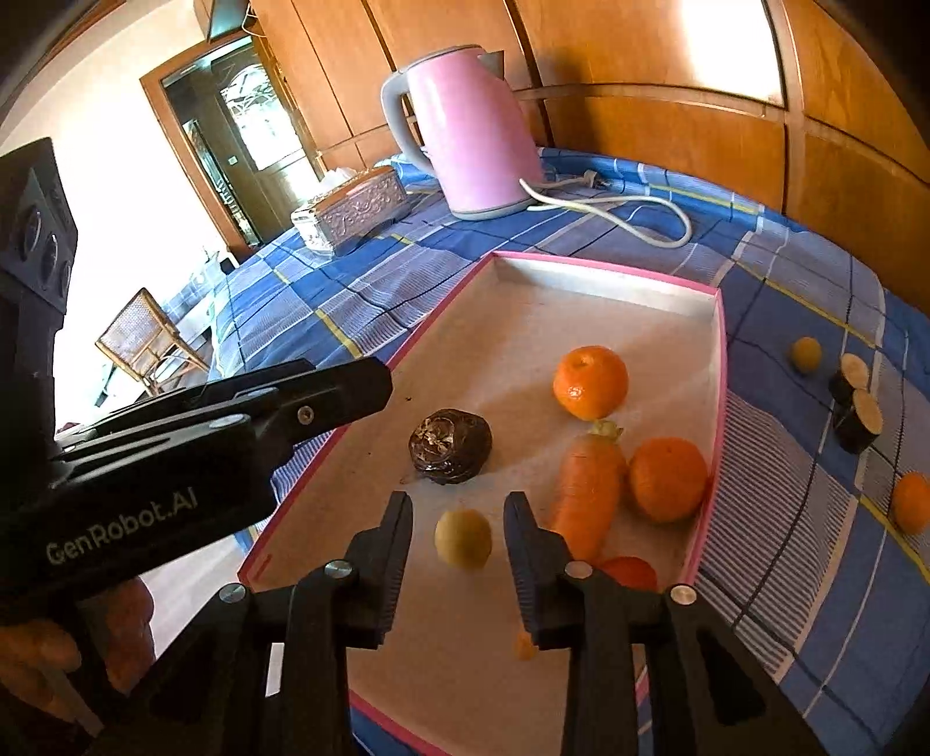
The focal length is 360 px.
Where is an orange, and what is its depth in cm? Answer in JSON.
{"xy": [589, 384], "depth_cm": 17.0}
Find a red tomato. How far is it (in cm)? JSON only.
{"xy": [631, 570], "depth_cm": 11.6}
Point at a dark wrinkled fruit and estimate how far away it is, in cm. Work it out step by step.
Pixel: (450, 447)
Edges: (416, 428), (484, 462)
Size in pixels = √((484 − 416)² + (462 − 428)²) = 76 px
Real size ≈ 4.0 cm
Distance = focal length × real size ÷ size in pixels = 360 × 4.0 ÷ 76 = 18.9 cm
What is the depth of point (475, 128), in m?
0.33
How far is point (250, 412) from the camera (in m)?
0.07
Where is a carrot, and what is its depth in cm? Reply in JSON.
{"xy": [592, 476], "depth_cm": 14.2}
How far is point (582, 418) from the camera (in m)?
0.18
